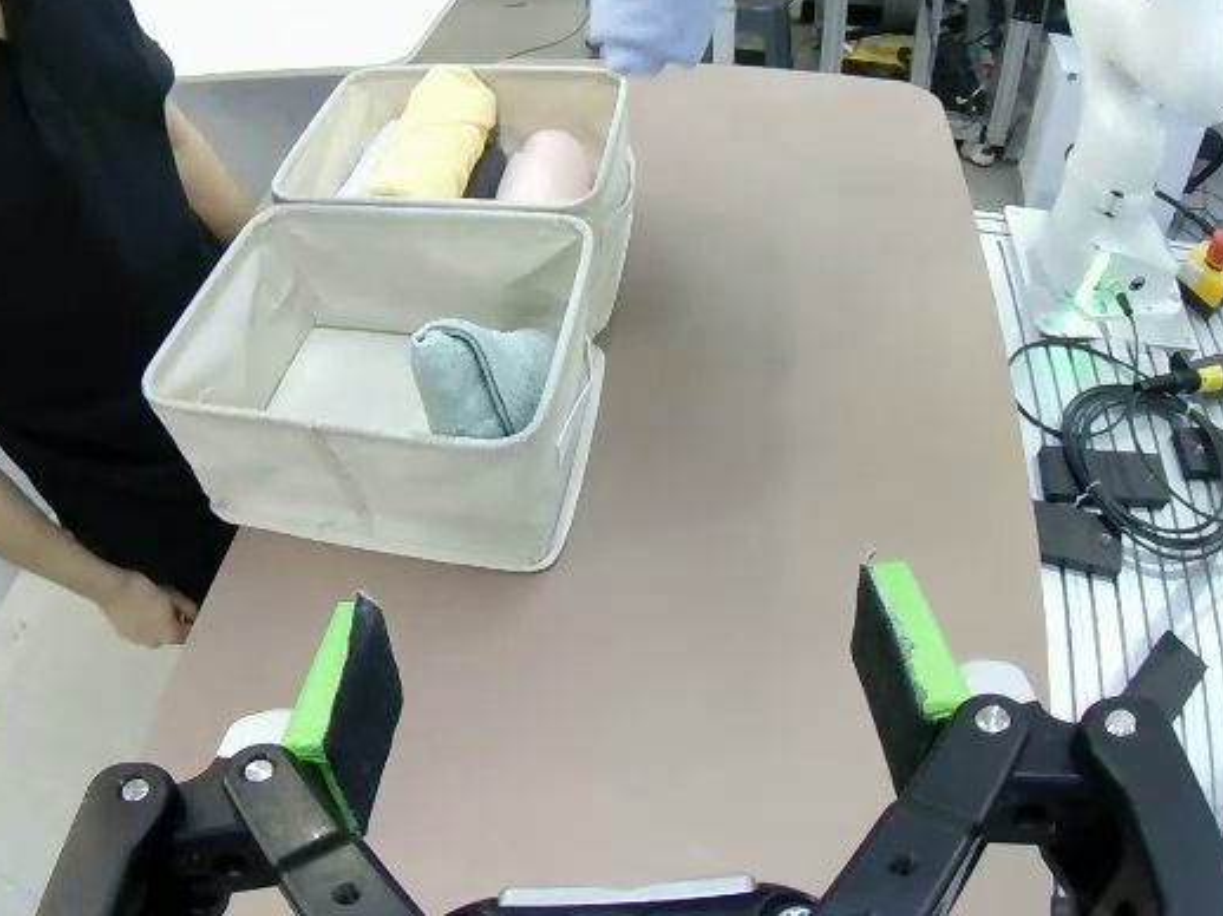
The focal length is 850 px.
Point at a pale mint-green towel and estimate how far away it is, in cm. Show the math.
Position in the image: (480, 378)
Opposite edges: (472, 436), (485, 328)
Apparent size = √((485 − 472)² + (436 − 328)²) = 109 px
Physical size ≈ 6.5 cm
Depth = focal length × physical size ÷ apparent size = 850 × 6.5 ÷ 109 = 50.7 cm
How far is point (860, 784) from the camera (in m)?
0.45
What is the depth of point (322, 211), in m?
0.67
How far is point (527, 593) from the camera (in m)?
0.57
